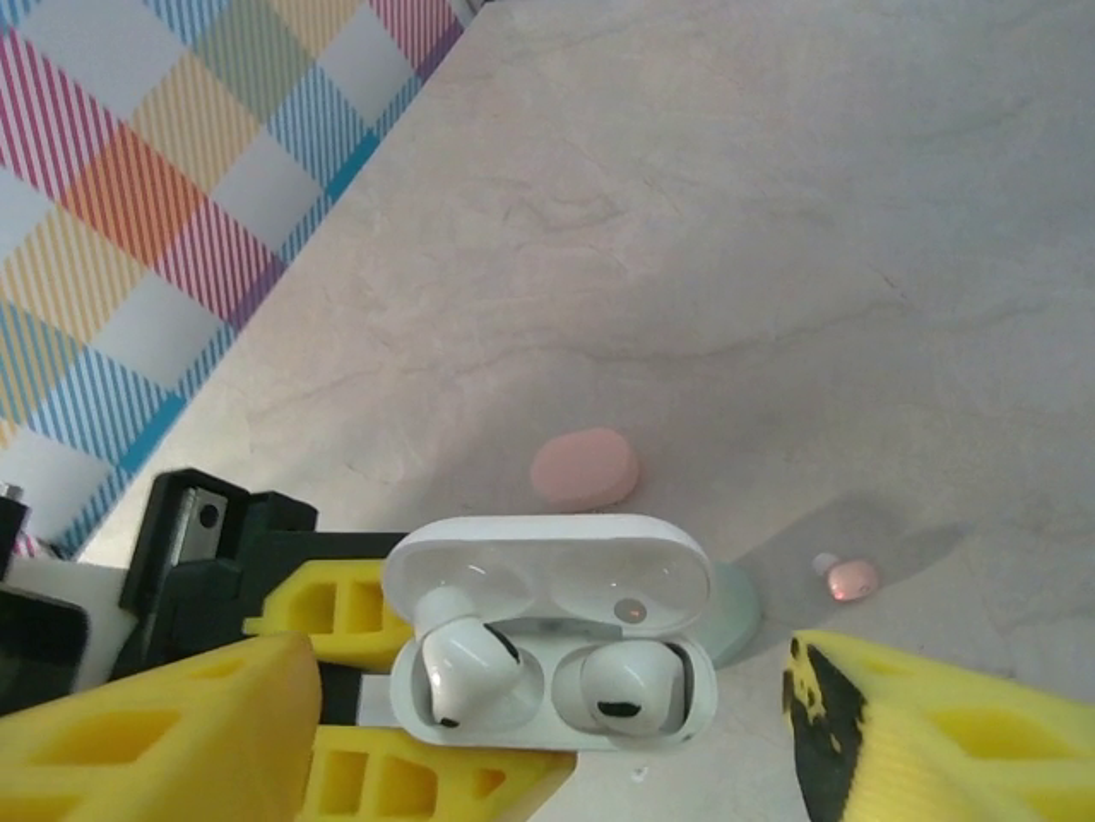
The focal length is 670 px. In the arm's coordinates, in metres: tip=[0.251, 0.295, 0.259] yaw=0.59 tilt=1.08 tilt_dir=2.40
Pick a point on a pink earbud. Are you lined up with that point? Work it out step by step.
Pink earbud: at (852, 579)
Going straight down, the gripper lands at: (613, 697)
Gap right in the picture ≈ 0.044 m
Gap up in the picture ≈ 0.076 m
Picture right, in the arm's axes = (cos(yaw), sin(yaw)) = (cos(0.59), sin(0.59)) = (0.831, 0.556)
Picture up, in the arm's axes = (-sin(yaw), cos(yaw)) = (-0.556, 0.831)
Move = gap right * picture right + gap up * picture up = 0.044 * (0.831, 0.556) + 0.076 * (-0.556, 0.831) = (-0.006, 0.088) m
New position = tip + move = (0.251, 0.295) + (-0.006, 0.088) = (0.245, 0.383) m
Length of the move = sqrt((-0.006)^2 + 0.088^2) = 0.088 m
Lined up (within 0.02 m)? 0.088 >= 0.02, so no
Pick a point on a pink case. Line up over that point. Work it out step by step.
Pink case: at (584, 468)
Going straight down, the gripper lands at: (613, 697)
Gap right in the picture ≈ -0.074 m
Gap up in the picture ≈ 0.153 m
Picture right, in the arm's axes = (cos(yaw), sin(yaw)) = (cos(0.59), sin(0.59)) = (0.831, 0.556)
Picture up, in the arm's axes = (-sin(yaw), cos(yaw)) = (-0.556, 0.831)
Move = gap right * picture right + gap up * picture up = -0.074 * (0.831, 0.556) + 0.153 * (-0.556, 0.831) = (-0.147, 0.086) m
New position = tip + move = (0.251, 0.295) + (-0.147, 0.086) = (0.104, 0.381) m
Length of the move = sqrt((-0.147)^2 + 0.086^2) = 0.170 m
Lined up before the move (within 0.02 m)? 0.170 >= 0.02, so no
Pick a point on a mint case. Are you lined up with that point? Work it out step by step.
Mint case: at (733, 608)
Going straight down, the gripper lands at: (613, 697)
Gap right in the picture ≈ -0.008 m, after correcting for the viewing angle (in raw pixels, the point is right of the landing spot)
Gap up in the picture ≈ 0.067 m
Picture right, in the arm's axes = (cos(yaw), sin(yaw)) = (cos(0.59), sin(0.59)) = (0.831, 0.556)
Picture up, in the arm's axes = (-sin(yaw), cos(yaw)) = (-0.556, 0.831)
Move = gap right * picture right + gap up * picture up = -0.008 * (0.831, 0.556) + 0.067 * (-0.556, 0.831) = (-0.044, 0.051) m
New position = tip + move = (0.251, 0.295) + (-0.044, 0.051) = (0.207, 0.346) m
Length of the move = sqrt((-0.044)^2 + 0.051^2) = 0.067 m
Lined up (within 0.02 m)? 0.067 >= 0.02, so no
